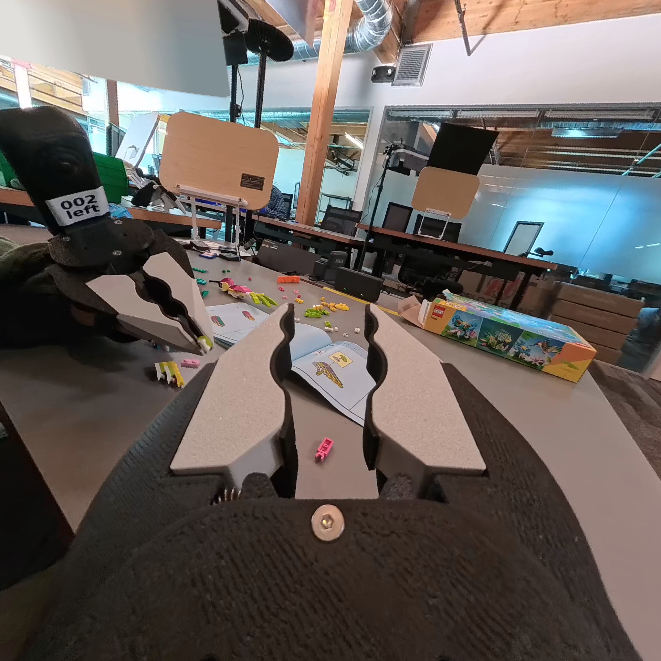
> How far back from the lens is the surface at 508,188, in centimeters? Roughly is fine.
Depth: 328 cm.
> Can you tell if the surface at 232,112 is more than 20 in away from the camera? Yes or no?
Yes
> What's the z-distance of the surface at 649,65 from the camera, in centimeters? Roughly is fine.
249 cm from the camera.
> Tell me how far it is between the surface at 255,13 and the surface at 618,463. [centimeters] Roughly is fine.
About 566 cm, straight-line.
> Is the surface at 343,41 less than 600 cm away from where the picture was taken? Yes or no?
Yes
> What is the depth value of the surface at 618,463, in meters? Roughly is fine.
Its depth is about 0.28 m.
